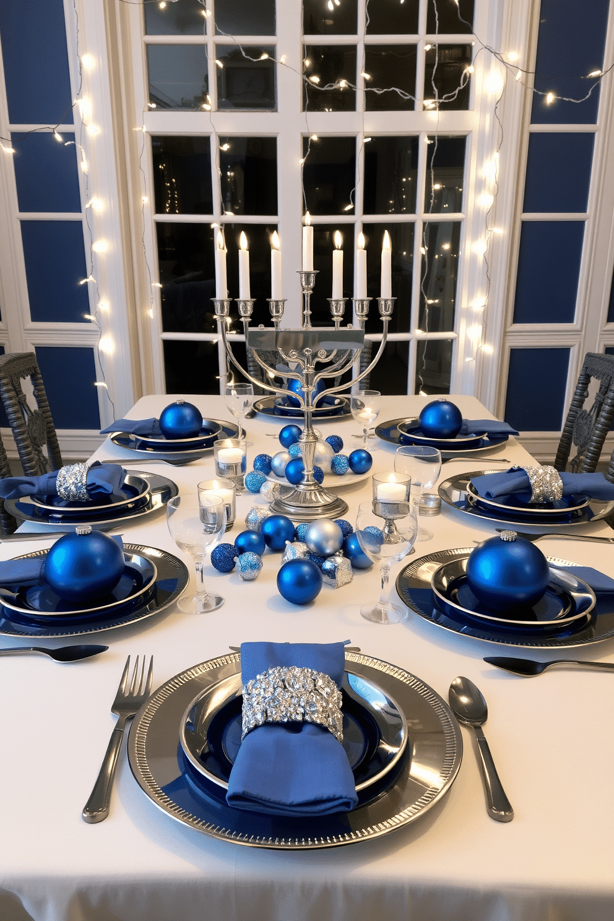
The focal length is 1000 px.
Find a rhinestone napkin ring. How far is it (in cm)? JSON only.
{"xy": [292, 699], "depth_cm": 98.9}
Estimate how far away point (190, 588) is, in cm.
138.8
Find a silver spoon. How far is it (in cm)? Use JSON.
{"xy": [476, 717], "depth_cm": 105.7}
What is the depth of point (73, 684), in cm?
112.6
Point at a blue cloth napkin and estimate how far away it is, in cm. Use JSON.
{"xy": [291, 746], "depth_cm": 95.0}
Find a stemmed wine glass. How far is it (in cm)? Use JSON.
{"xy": [197, 541], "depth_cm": 131.7}
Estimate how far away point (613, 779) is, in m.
0.974
